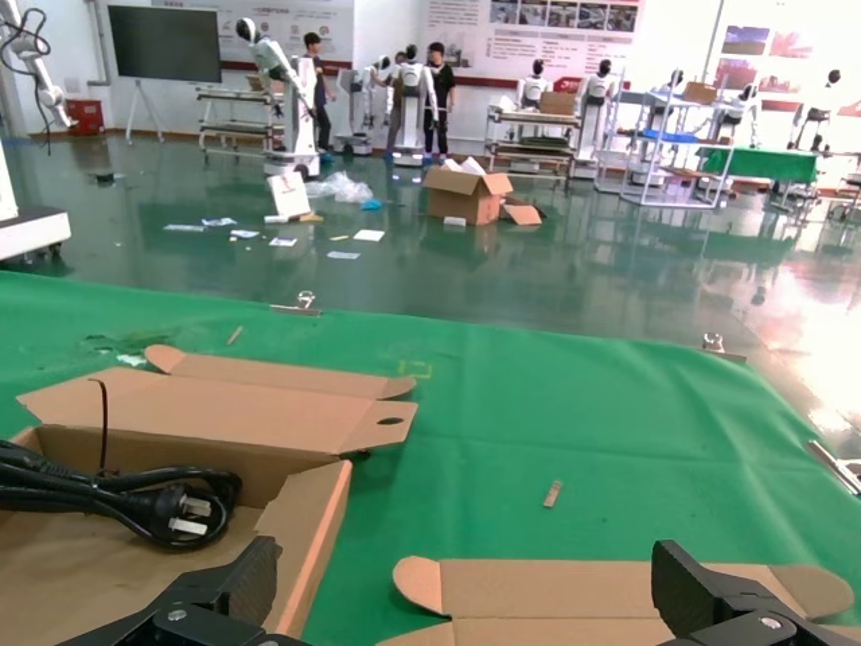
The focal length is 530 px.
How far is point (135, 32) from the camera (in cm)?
500.5
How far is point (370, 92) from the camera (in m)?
5.225
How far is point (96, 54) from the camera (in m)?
5.093
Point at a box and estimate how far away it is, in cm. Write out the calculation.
Location: (467, 195)
Endpoints: (429, 194), (499, 200)
Span in the image = √((499 − 429)² + (200 − 194)²) = 70 px
Physical span ≈ 54.3 cm
Depth = focal length × physical span ÷ span in the image = 530 × 54.3 ÷ 70 = 411.1 cm
